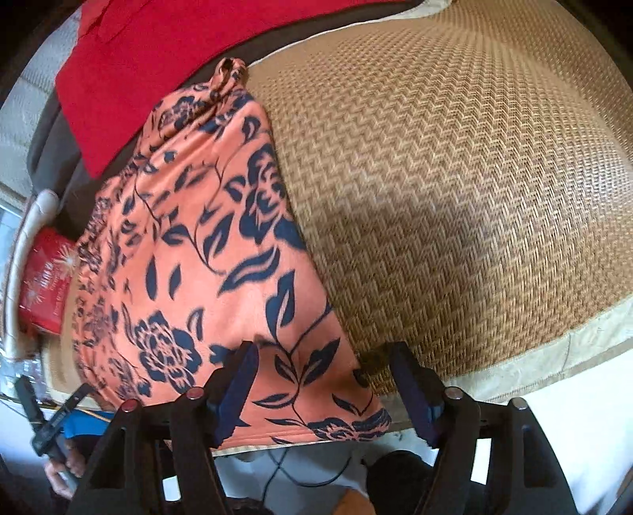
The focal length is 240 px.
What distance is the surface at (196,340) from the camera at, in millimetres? It's about 138 millimetres away.
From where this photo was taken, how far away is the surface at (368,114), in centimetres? I'd estimate 14 centimetres.
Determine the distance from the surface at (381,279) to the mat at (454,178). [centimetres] The distance is about 7 centimetres.
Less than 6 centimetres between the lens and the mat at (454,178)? No
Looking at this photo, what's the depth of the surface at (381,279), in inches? The depth is 4 inches.
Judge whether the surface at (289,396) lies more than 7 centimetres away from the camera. Yes
